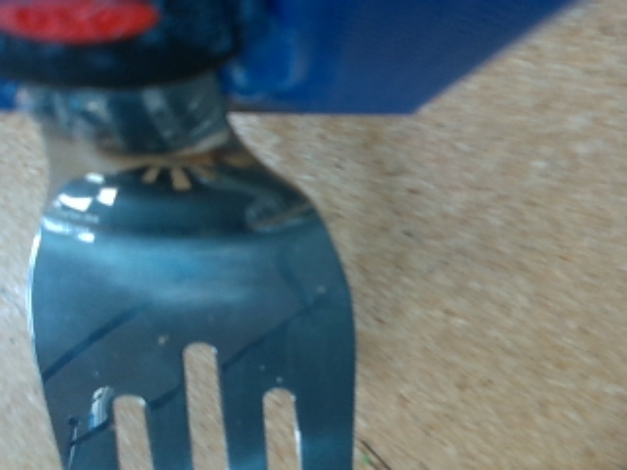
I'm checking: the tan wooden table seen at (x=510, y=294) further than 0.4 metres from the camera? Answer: nope
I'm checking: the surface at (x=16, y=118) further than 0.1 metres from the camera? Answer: yep
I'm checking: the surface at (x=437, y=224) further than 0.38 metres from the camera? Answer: nope
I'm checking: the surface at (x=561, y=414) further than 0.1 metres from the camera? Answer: yep
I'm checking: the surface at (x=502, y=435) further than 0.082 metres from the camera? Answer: yep
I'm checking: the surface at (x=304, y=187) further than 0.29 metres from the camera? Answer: nope
